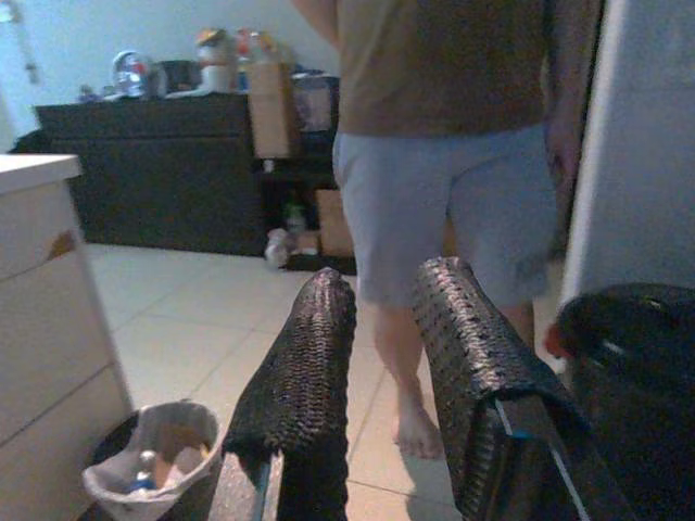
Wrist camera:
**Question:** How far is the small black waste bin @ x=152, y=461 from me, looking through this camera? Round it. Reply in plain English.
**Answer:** The distance from the camera to the small black waste bin @ x=152, y=461 comes out to 0.88 metres.

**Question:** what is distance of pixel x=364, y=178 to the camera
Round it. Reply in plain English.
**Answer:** Looking through the camera, pixel x=364, y=178 is about 0.77 metres away.

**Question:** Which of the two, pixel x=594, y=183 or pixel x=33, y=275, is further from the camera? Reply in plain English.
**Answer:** Given pixel x=594, y=183 and pixel x=33, y=275, the farther one from the lens is pixel x=594, y=183.

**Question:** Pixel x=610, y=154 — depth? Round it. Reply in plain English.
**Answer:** Pixel x=610, y=154 sits 0.98 metres from the camera.

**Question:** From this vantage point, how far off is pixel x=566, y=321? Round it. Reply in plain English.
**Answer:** Pixel x=566, y=321 is at a depth of 0.84 metres.

